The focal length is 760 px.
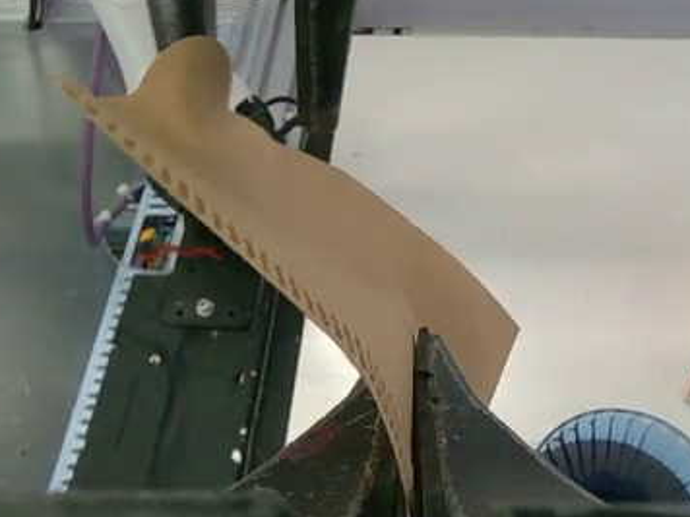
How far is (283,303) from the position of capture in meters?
0.614

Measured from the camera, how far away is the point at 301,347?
58.7 centimetres

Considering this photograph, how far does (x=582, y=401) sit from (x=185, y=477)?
0.926 ft

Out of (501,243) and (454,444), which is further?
(501,243)

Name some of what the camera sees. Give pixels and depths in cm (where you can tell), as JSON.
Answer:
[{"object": "filter", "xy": [301, 233]}, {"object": "dripper", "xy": [628, 456], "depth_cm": 37.4}]

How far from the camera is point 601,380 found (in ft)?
1.756

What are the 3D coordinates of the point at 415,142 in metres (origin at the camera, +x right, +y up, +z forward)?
(0.064, 0.105, 0.682)

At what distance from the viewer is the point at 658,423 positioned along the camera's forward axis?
35.5 centimetres

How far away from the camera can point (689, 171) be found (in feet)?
2.055

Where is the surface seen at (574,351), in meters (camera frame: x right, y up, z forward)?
(0.171, -0.069, 0.550)

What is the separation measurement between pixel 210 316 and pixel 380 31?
37.8cm

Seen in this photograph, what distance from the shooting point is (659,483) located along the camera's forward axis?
372mm

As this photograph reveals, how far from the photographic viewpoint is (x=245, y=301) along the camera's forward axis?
0.603 meters

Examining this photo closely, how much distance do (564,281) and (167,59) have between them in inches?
20.48

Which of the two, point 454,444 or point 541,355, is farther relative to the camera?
point 541,355

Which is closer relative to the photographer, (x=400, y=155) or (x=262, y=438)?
(x=262, y=438)

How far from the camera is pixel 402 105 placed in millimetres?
708

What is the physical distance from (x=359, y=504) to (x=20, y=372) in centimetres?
58.3
